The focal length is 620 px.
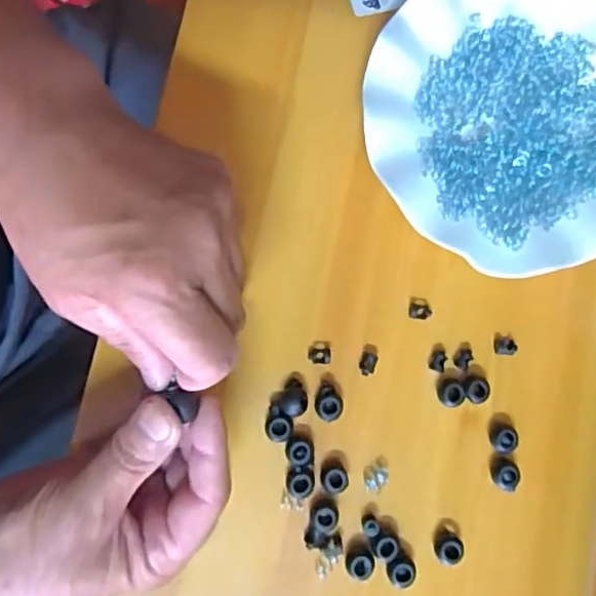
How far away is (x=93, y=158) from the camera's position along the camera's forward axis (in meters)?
0.226

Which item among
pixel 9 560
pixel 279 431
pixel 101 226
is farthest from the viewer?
pixel 279 431

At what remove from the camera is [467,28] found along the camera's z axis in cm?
35.9

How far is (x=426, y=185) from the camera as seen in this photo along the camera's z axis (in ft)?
1.151

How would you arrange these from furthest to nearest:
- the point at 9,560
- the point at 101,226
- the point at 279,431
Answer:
the point at 279,431 → the point at 9,560 → the point at 101,226

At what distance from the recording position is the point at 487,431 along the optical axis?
1.194 feet

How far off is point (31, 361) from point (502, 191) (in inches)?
12.32

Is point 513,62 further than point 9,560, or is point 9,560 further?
point 513,62

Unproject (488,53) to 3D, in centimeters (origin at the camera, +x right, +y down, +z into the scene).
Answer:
(11.7, -15.0, 36.0)

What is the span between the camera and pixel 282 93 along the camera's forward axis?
1.201ft

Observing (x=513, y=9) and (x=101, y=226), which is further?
(x=513, y=9)

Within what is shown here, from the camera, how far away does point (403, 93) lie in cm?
35.5

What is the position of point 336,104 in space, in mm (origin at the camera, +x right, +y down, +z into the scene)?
(24, -119, 365)

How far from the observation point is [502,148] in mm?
355

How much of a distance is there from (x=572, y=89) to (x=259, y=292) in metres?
0.229

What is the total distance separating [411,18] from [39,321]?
11.94 inches

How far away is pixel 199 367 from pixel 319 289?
0.425 ft

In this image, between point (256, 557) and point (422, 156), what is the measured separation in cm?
24.1

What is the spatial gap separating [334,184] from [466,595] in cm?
23.9

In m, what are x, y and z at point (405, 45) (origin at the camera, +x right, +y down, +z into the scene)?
(0.065, -0.152, 0.353)

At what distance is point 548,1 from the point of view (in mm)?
357

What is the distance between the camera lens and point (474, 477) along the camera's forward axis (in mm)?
362
